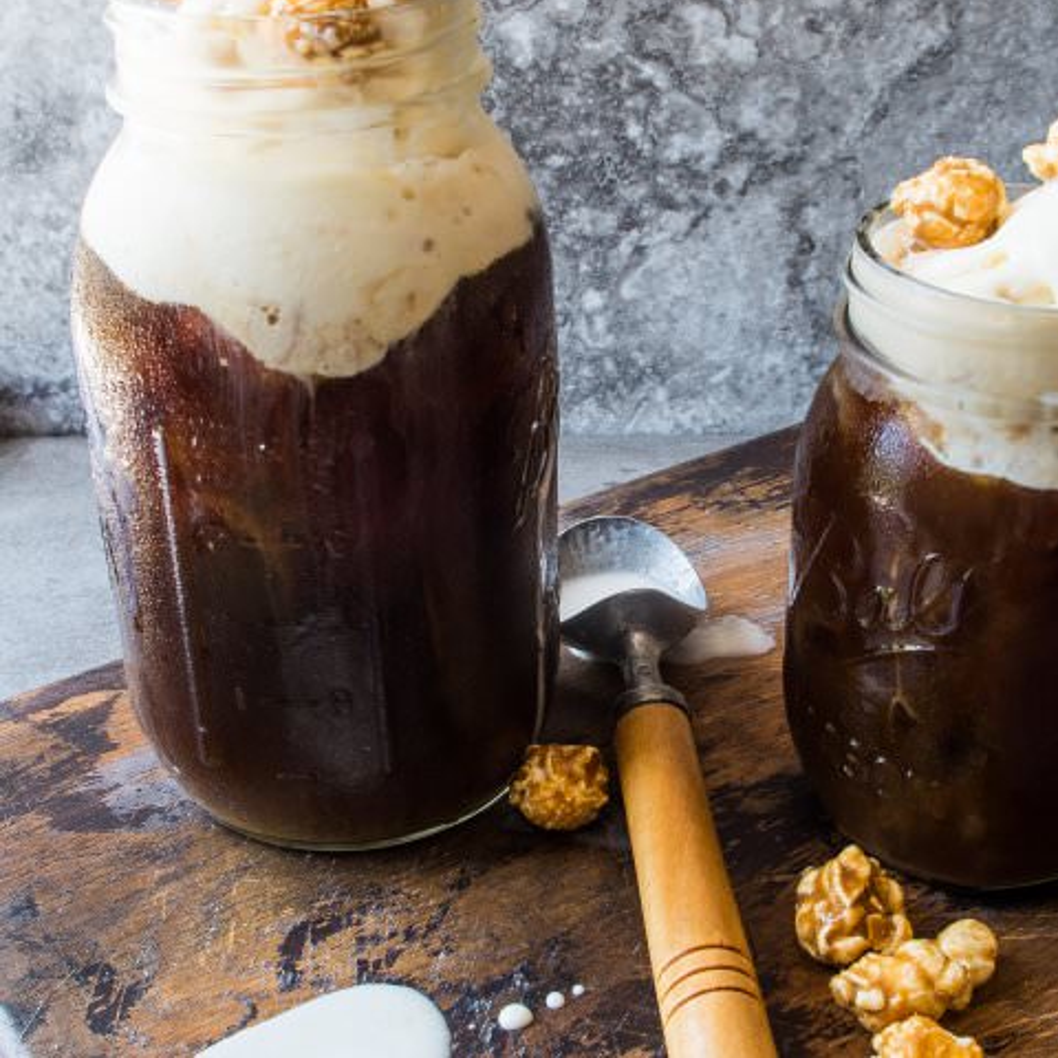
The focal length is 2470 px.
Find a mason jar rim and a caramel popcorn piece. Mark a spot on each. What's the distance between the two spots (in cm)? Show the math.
Mason jar rim: at (274, 73), depth ≈ 44.5 cm
Caramel popcorn piece: at (902, 984), depth ≈ 47.0 cm
Gap in the image plane ≈ 20.6 cm
Depth gap = 47.0 - 44.5 = 2.5 cm
Distance = √(gap in the image plane² + depth gap²) = √(20.6² + 2.5²) = 20.8 cm
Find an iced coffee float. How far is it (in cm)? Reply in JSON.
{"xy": [318, 375], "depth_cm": 46.1}
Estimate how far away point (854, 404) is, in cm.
48.1
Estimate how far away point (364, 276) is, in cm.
45.6
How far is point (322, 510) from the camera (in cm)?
47.6
